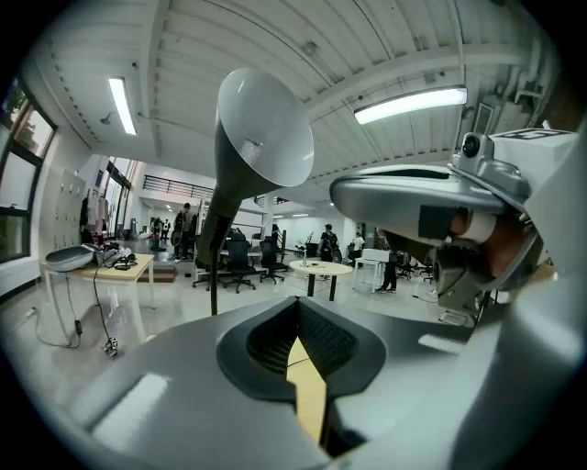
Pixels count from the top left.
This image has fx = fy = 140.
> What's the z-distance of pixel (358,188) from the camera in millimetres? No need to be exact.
77
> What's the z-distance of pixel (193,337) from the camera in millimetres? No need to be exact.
49
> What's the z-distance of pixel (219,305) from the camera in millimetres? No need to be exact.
2923
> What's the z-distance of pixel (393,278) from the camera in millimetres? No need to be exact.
4680
